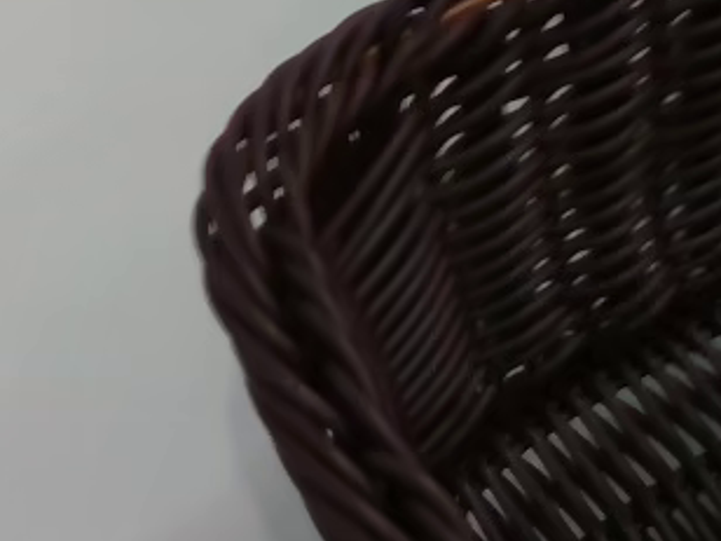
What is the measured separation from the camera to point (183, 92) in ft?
1.486

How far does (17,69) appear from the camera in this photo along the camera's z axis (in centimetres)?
47.9

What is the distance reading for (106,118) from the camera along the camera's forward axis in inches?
17.94

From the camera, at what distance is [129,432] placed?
394 mm

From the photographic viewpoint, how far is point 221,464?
381 mm

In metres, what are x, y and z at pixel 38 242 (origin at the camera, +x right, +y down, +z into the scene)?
(-0.100, -0.009, 0.437)

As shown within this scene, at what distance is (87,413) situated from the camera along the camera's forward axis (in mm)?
400

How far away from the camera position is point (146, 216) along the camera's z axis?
431mm

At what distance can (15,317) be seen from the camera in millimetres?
424

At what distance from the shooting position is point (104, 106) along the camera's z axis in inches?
18.07
